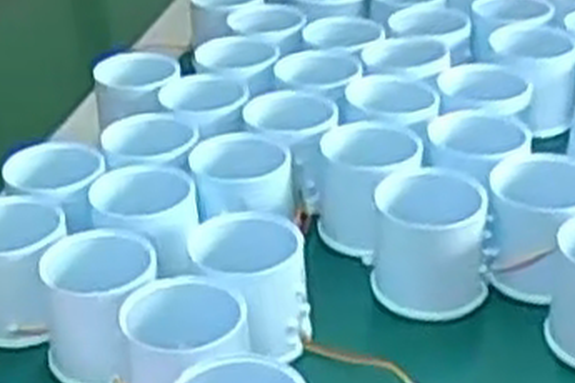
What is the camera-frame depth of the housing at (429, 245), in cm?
53.0
